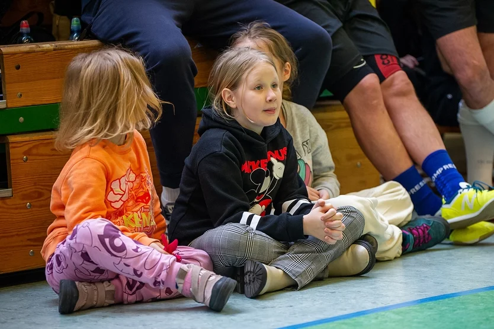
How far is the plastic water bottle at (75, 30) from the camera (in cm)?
685.0
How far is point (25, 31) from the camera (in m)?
6.76
